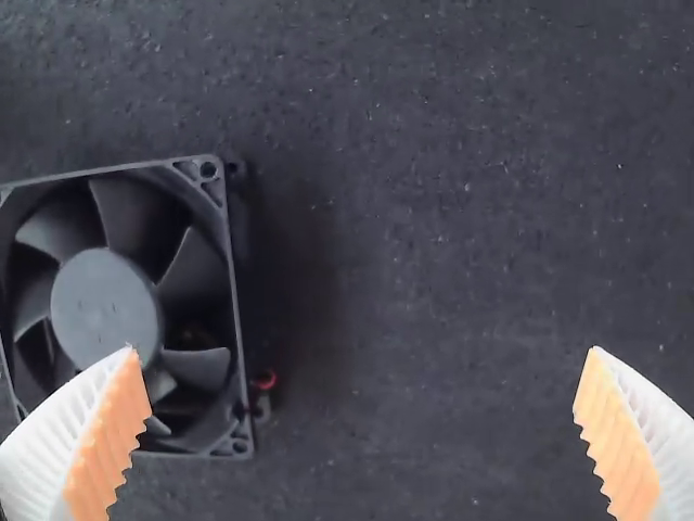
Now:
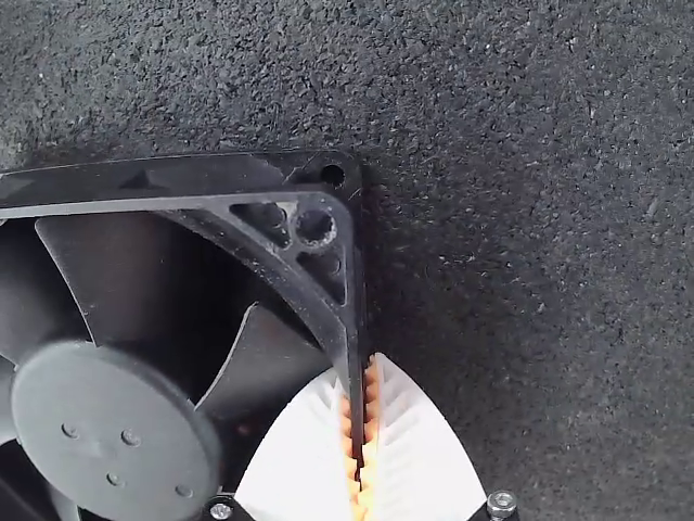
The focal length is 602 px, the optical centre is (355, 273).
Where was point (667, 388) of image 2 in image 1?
[454, 281]
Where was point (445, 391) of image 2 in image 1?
[306, 292]
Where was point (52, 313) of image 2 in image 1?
[83, 238]
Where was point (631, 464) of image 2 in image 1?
[445, 342]
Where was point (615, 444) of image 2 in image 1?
[428, 326]
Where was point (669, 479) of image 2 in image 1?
[482, 356]
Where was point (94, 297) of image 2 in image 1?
[110, 222]
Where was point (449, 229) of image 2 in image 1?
[297, 190]
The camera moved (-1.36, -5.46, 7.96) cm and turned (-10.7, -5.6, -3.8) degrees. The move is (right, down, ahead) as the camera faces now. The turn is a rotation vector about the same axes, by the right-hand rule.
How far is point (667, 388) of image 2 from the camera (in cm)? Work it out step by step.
Same point in image 1: (454, 281)
Lens distortion: too large to triangulate
Depth ~ 10.8 cm
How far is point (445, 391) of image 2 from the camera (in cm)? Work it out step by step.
Same point in image 1: (306, 292)
Lens distortion: small
With the camera's turn undone = (306, 292) rotated by (10.7, 5.6, 3.8) degrees = (367, 178)
Parallax in y = 178 - 391 = -213 px
Pixels from centre = 178 - 273 = -95 px
Depth = (focal length * move down - pixels from centre * move ahead) / parallax = (602 * (-5.46) - (-95) * 7.96) / (-213) = (-3286.92 - (-756.2)) / (-213) = -2530.72 / (-213) = 11.9 cm
